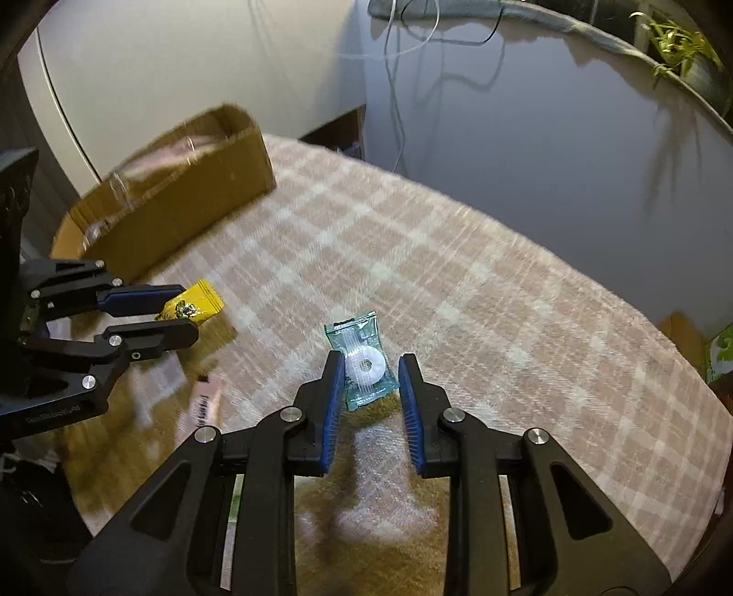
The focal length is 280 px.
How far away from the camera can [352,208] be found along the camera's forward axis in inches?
8.30

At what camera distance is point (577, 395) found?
0.393ft

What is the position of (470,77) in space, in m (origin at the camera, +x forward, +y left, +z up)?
(0.419, -0.205, 0.425)

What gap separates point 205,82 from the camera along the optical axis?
313 mm

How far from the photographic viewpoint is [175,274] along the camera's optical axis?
0.193 meters

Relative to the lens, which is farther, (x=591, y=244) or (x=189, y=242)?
(x=591, y=244)

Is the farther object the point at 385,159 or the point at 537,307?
the point at 385,159

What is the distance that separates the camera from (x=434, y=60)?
43.5 cm

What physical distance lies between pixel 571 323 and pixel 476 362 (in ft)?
0.238

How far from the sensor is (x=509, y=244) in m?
0.182

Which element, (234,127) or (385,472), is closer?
(385,472)

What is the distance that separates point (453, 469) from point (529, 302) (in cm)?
12.6

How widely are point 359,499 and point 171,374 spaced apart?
138 millimetres

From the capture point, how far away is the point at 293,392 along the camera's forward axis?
5.49 inches

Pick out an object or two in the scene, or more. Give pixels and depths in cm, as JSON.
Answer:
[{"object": "green mint", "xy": [364, 367], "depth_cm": 12.1}]

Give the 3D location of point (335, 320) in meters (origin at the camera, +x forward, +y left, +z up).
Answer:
(0.161, 0.019, -0.018)

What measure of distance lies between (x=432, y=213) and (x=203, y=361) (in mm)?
189

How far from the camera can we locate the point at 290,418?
74 mm
